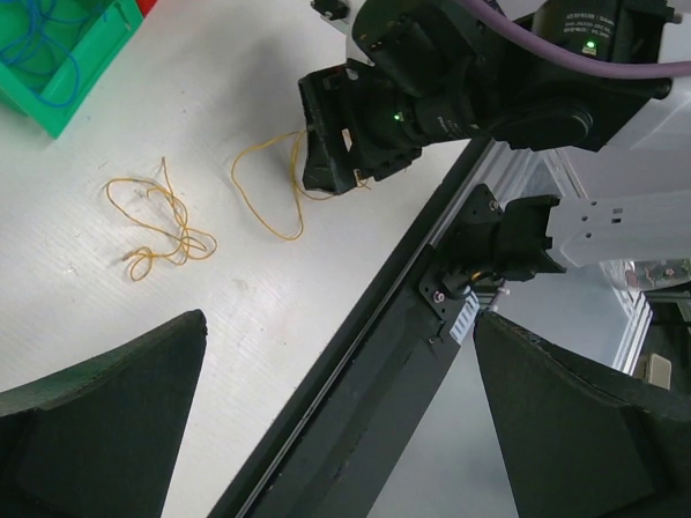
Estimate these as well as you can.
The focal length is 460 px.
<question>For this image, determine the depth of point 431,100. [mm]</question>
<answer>300 mm or so.</answer>
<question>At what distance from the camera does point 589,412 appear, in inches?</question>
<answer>Estimated at 3.1 in.</answer>
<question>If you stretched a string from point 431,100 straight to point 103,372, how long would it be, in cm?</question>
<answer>Around 26.7 cm, point to point.</answer>
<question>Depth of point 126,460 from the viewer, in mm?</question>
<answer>Approximately 94 mm.</answer>
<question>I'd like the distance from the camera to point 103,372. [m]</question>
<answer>Around 0.091 m.</answer>
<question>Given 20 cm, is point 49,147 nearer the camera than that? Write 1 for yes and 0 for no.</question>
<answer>0</answer>
